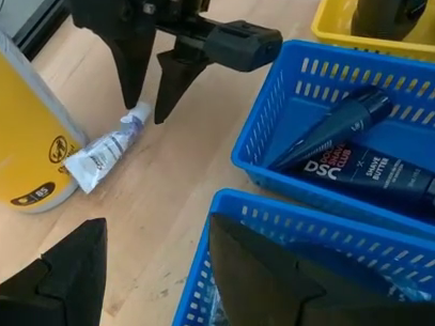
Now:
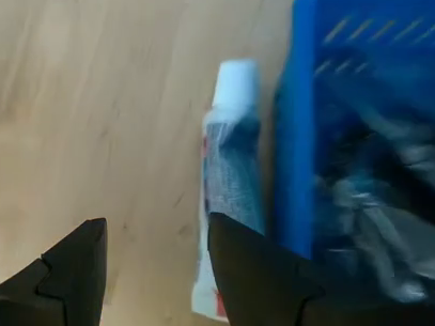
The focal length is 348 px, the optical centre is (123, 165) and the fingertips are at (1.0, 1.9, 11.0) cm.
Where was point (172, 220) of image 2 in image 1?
[161, 283]
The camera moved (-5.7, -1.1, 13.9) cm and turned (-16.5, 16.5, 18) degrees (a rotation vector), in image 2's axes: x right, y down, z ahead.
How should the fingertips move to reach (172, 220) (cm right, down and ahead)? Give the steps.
In image 1: (161, 283)
Lens distortion: small
Without the rotation = (161, 283) rotated by (16.5, -16.5, -18) degrees = (79, 178)
Parallax in x = 79 − 172 = -93 px
Pixels from centre = 79 − 123 = -44 px
Depth = (focal length × move right − pixels from centre × move ahead) ÷ parallax = (348 × (-5.7) − (-44) × 13.9) ÷ (-93) = (-1983.6 − (-611.6)) ÷ (-93) = -1372 ÷ (-93) = 14.8 cm
Right of the camera = (x − centre x) × depth ÷ focal length = (172 − 123) × 14.8 ÷ 348 = 2.1 cm
Down from the camera = (y − centre y) × depth ÷ focal length = (220 − 165) × 14.8 ÷ 348 = 2.3 cm
From the fingertips = (right, down, depth) − fingertips = (2.1, 2.3, 14.8) − (1.0, 1.9, 11.0) = (1.1, 0.4, 3.8) cm
If I closed now, would that point be between the fingertips? no
